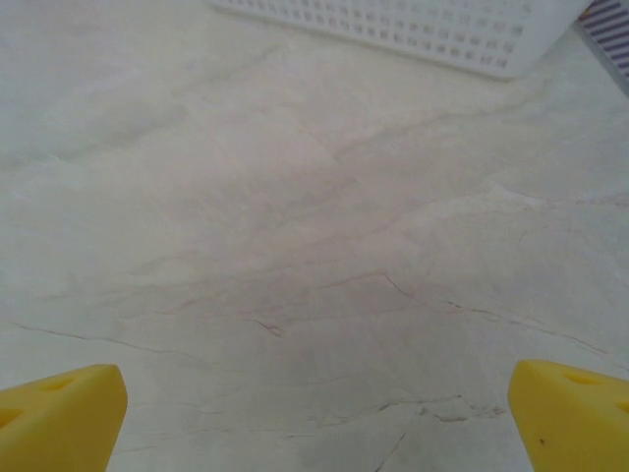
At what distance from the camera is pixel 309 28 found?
1.029 ft

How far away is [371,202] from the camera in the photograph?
235 mm

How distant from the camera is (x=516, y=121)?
262mm

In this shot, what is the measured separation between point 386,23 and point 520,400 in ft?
0.884

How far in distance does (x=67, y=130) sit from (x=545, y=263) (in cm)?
32.8

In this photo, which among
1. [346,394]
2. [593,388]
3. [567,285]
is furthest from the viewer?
[567,285]

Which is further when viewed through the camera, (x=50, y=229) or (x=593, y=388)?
(x=50, y=229)

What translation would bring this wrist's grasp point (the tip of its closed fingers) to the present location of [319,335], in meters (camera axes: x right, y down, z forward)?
(0.004, 0.015, 0.104)

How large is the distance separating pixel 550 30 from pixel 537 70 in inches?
2.02

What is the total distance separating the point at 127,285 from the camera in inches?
8.49

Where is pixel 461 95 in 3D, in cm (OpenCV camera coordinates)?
(10.9, -10.2, 27.7)

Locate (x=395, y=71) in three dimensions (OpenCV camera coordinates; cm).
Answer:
(6.5, -12.7, 29.3)

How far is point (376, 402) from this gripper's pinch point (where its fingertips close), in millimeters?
101

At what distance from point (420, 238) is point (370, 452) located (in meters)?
0.114

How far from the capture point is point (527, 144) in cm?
25.2

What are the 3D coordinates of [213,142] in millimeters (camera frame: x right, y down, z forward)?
(-66, -66, 266)

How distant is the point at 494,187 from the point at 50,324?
26.7 cm

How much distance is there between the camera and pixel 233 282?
213 mm

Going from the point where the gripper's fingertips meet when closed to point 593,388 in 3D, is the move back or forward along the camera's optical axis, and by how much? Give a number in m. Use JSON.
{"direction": "back", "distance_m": 0.020}

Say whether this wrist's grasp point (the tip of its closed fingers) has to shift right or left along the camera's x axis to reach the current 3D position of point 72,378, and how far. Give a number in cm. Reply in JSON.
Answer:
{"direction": "left", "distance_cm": 5.3}

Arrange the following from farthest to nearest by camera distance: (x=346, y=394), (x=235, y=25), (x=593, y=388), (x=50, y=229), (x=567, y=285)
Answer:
(x=235, y=25) > (x=50, y=229) > (x=567, y=285) > (x=346, y=394) > (x=593, y=388)

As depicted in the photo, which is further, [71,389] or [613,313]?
[613,313]

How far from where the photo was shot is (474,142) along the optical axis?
25.5 cm

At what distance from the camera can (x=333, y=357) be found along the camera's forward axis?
19.1 centimetres

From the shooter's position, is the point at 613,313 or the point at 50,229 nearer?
the point at 613,313

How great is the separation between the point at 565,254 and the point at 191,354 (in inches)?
8.21

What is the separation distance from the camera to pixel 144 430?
0.179m
